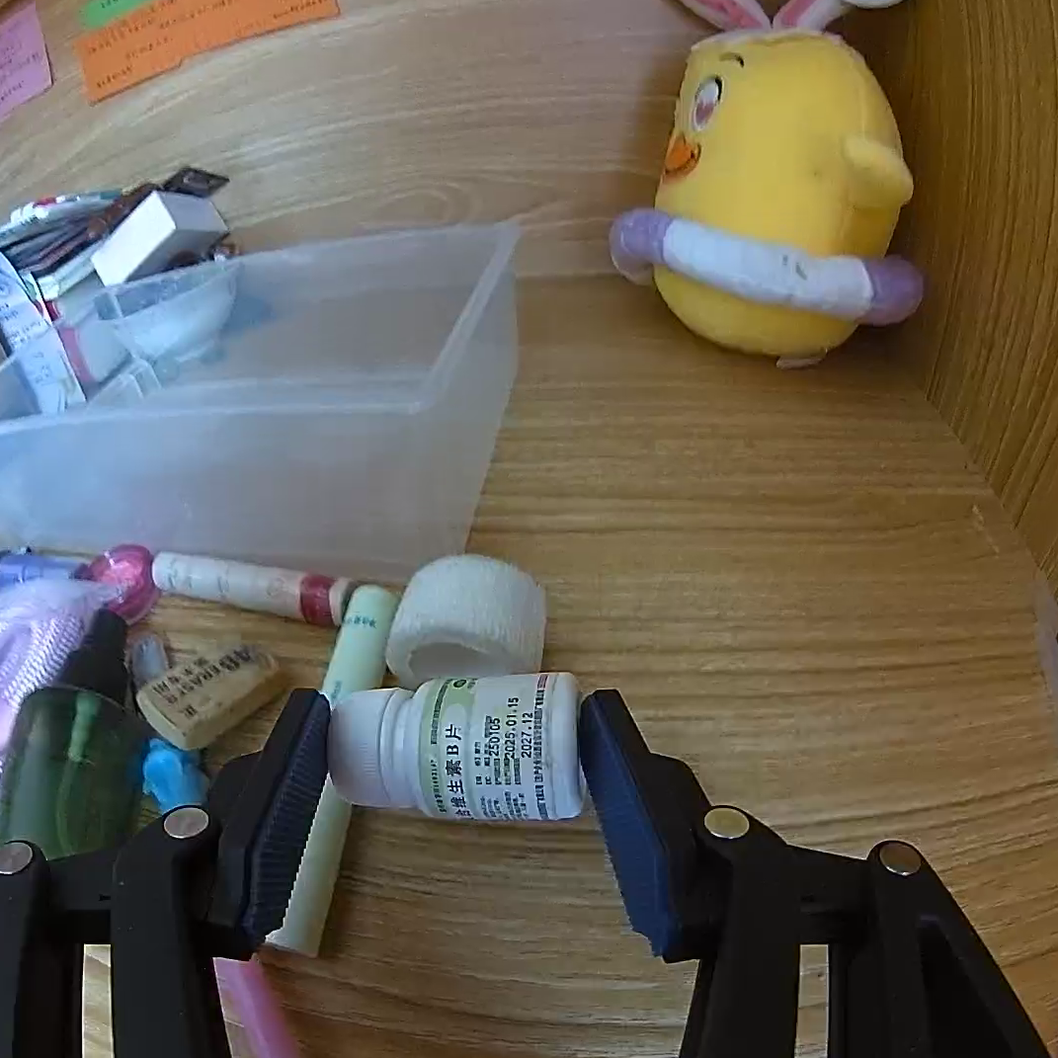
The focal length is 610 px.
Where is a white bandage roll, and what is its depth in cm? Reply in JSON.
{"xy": [466, 631], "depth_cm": 14.0}
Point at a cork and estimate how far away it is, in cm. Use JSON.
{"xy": [211, 687], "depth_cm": 16.0}
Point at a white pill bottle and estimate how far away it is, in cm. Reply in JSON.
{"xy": [462, 746], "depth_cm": 10.6}
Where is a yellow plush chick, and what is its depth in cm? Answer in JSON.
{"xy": [779, 187], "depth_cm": 18.9}
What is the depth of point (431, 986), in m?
0.111
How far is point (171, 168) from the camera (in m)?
0.352
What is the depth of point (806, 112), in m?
0.168
